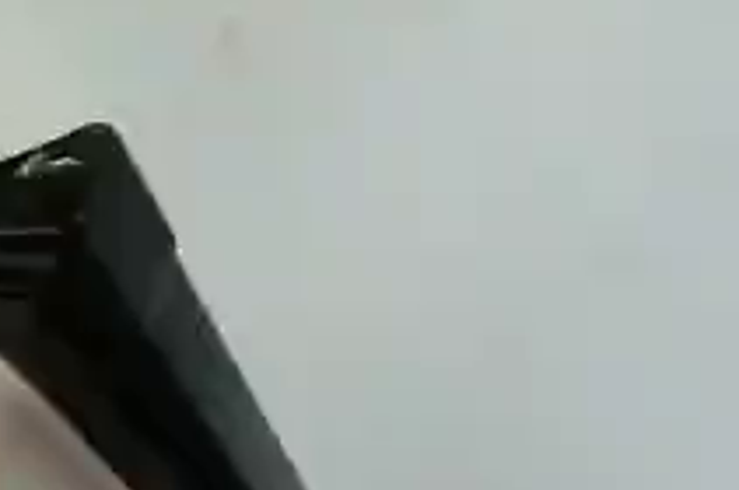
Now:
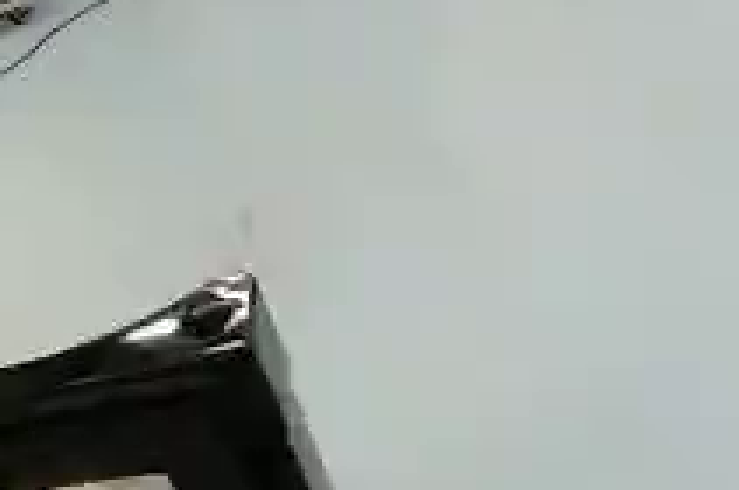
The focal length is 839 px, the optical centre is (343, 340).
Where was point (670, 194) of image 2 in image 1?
[663, 12]
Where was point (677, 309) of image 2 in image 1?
[659, 129]
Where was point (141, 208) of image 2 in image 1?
[119, 23]
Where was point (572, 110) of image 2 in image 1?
out of view
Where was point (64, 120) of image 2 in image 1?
out of view
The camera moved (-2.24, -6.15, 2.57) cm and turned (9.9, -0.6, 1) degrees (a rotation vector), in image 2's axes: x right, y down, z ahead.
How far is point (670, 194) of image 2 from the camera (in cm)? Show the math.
In image 1: (663, 12)
Lens distortion: small
Without the rotation = (663, 12) rotated by (-9.9, 0.6, -1) degrees = (652, 164)
Shift in y = 164 - 194 = -30 px
Pixels from centre = 164 - 340 = -176 px
Depth = (focal length * move down - pixels from centre * move ahead) / shift = (839 * (-6.15) - (-176) * 2.57) / (-30) = (-5159.85 - (-452.32)) / (-30) = -4707.53 / (-30) = 156.9 cm
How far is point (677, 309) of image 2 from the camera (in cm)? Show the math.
In image 1: (659, 129)
Lens distortion: small
Without the rotation = (659, 129) rotated by (-9.9, 0.6, -1) degrees = (658, 272)
Shift in y = 272 - 309 = -37 px
Pixels from centre = 272 - 340 = -68 px
Depth = (focal length * move down - pixels from centre * move ahead) / shift = (839 * (-6.15) - (-68) * 2.57) / (-37) = (-5159.85 - (-174.76)) / (-37) = -4985.09 / (-37) = 134.7 cm
